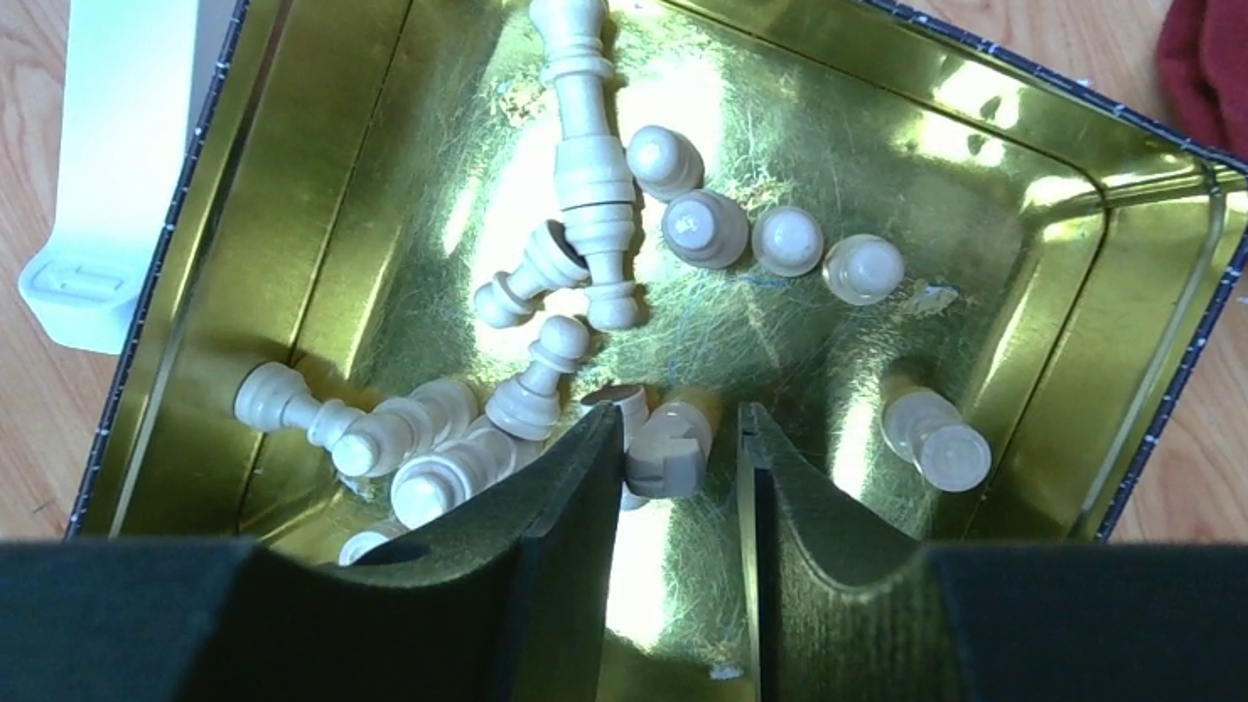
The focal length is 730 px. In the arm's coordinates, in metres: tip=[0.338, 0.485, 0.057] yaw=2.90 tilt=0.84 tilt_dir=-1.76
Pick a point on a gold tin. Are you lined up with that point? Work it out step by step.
Gold tin: at (1070, 220)
Going straight down, the gripper lands at: (681, 417)
Error right in the image ≈ 0.087 m
Error up in the image ≈ 0.044 m
Image right, in the arm's axes = (cos(yaw), sin(yaw)) = (cos(2.90), sin(2.90)) = (-0.971, 0.239)
Image up, in the arm's axes = (-sin(yaw), cos(yaw)) = (-0.239, -0.971)
Move = error right × image right + error up × image up = 0.087 × (-0.971, 0.239) + 0.044 × (-0.239, -0.971) = (-0.095, -0.022) m
Goal = tip + move = (0.338, 0.485) + (-0.095, -0.022) = (0.243, 0.463) m
Length of the move = √((-0.095)² + (-0.022)²) = 0.098 m
Lined up (within 0.02 m)? 0.098 ≥ 0.02, so no
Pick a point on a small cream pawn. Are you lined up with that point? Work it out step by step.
Small cream pawn: at (523, 405)
Going straight down, the gripper lands at: (681, 417)
Error right in the image ≈ -0.035 m
Error up in the image ≈ 0.002 m
Image right, in the arm's axes = (cos(yaw), sin(yaw)) = (cos(2.90), sin(2.90)) = (-0.971, 0.239)
Image up, in the arm's axes = (-sin(yaw), cos(yaw)) = (-0.239, -0.971)
Move = error right × image right + error up × image up = -0.035 × (-0.971, 0.239) + 0.002 × (-0.239, -0.971) = (0.034, -0.010) m
Goal = tip + move = (0.338, 0.485) + (0.034, -0.010) = (0.372, 0.475) m
Length of the move = √(0.034² + (-0.010)²) = 0.035 m
Lined up (within 0.02 m)? 0.035 ≥ 0.02, so no
